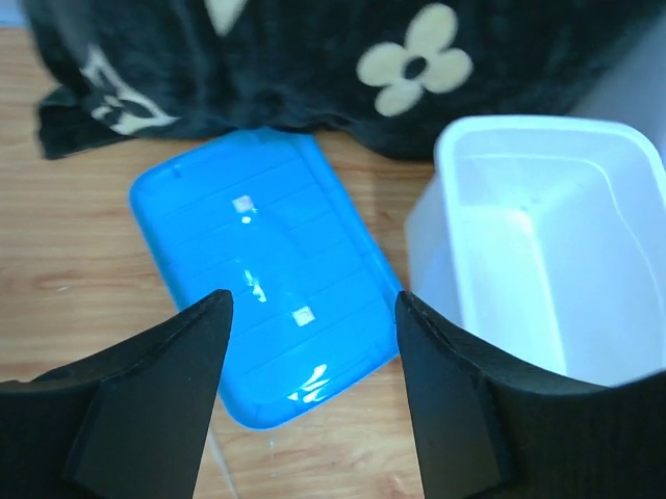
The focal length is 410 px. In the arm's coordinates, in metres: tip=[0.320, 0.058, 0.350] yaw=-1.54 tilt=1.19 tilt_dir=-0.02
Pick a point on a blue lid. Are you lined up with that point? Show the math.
Blue lid: pixel (248, 215)
Spot straight below the gripper: (284, 354)
Gap right in the picture ≈ -0.051 m
Gap up in the picture ≈ 0.164 m
Picture right, in the arm's axes = (cos(yaw), sin(yaw)) = (cos(-1.54), sin(-1.54)) = (0.031, -1.000)
Picture up, in the arm's axes = (-sin(yaw), cos(yaw)) = (1.000, 0.031)
Move = gap right × picture right + gap up × picture up = -0.051 × (0.031, -1.000) + 0.164 × (1.000, 0.031) = (0.162, 0.056) m
New position = tip + move = (0.320, 0.058) + (0.162, 0.056) = (0.482, 0.114) m
Length of the move = √(0.162² + 0.056²) = 0.171 m
Lined up (within 0.02 m)? 0.171 ≥ 0.02, so no
